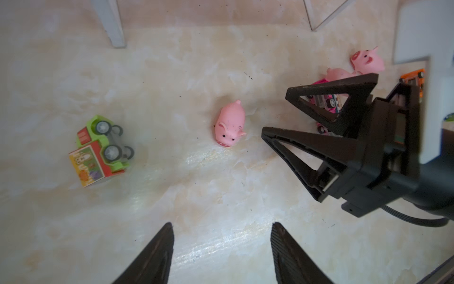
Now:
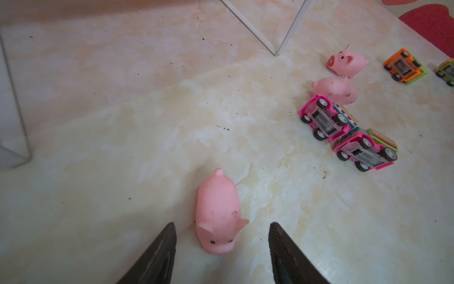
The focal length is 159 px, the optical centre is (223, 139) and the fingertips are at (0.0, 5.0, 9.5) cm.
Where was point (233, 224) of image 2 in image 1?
[237, 131]
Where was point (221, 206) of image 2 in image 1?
[234, 120]
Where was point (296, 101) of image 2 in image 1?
[309, 78]
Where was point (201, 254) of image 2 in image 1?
[213, 142]
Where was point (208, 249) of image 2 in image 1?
[219, 139]
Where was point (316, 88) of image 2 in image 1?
[329, 74]
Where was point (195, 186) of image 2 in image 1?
[219, 107]
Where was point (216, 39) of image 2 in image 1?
out of view
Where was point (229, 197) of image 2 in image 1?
[240, 118]
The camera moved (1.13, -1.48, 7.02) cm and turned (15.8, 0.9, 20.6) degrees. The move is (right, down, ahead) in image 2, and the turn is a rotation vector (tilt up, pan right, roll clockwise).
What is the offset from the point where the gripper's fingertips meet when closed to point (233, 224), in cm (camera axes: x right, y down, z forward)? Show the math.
In image 1: (237, 131)
Lens distortion: small, but non-square pixels can throw off triangulation
Depth: about 9.9 cm
Right of the camera: about 0.6 cm
Down from the camera: about 5.0 cm
Offset = (right, down, depth) - fingertips = (0.6, 5.0, 9.9) - (0.0, 5.0, 9.5) = (0.6, 0.0, 0.4) cm
Between the fingers? yes
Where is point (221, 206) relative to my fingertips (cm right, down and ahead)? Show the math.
In image 1: (234, 120)
Lens distortion: small, but non-square pixels can throw off triangulation
Depth: about 10.1 cm
Right of the camera: about -0.2 cm
Down from the camera: about 4.0 cm
Offset = (right, down, depth) - fingertips = (-0.2, 4.0, 10.1) - (0.0, 5.0, 9.5) = (-0.2, -1.0, 0.6) cm
Between the fingers? maybe
